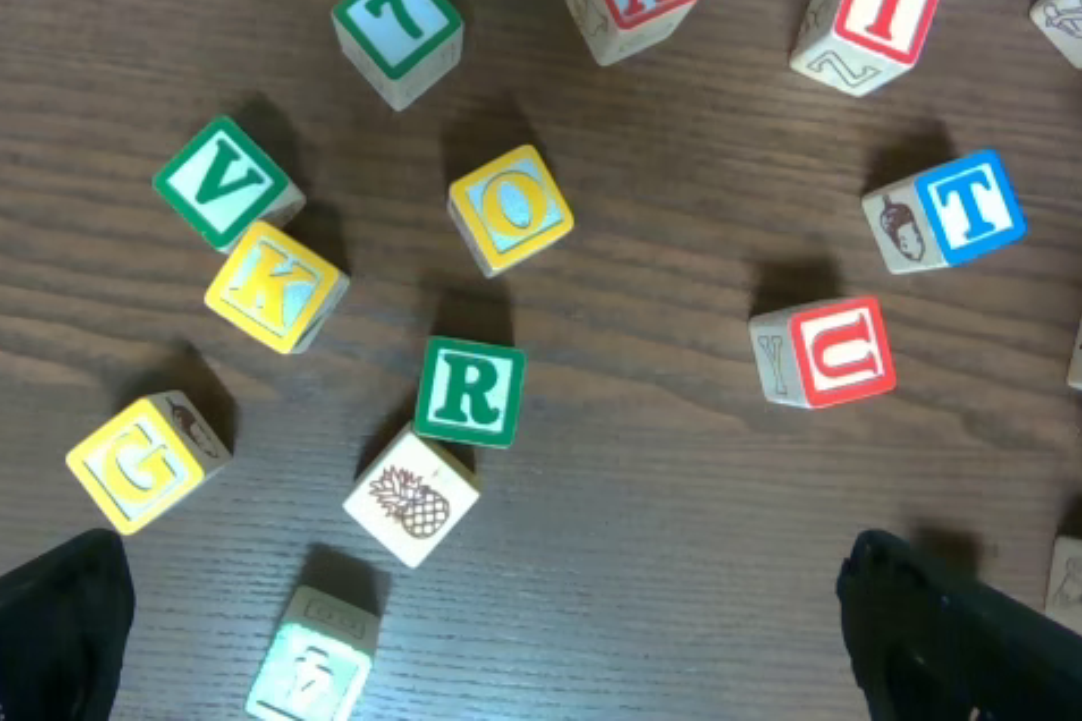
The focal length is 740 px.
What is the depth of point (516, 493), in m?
0.251
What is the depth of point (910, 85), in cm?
26.5
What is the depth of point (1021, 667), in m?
0.062
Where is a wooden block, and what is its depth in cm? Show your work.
Position in the image: (153, 452)
Edges: (116, 417), (180, 500)
Size in the image = √((180 − 116)² + (500 − 417)²) = 105 px
Real size ≈ 3.0 cm
Distance from the camera = focal length × real size ÷ size in the image = 740 × 3.0 ÷ 105 = 21.1 cm
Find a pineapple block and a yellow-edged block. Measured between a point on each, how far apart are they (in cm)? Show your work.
Pineapple block: pixel (416, 490), depth ≈ 21.8 cm
Yellow-edged block: pixel (511, 214), depth ≈ 22.4 cm
Difference in the image plane ≈ 8.7 cm
Depth difference = 22.4 − 21.8 = 0.6 cm
Distance = √(difference in the image plane² + depth difference²) = √(8.7² + 0.6²) = 8.7 cm
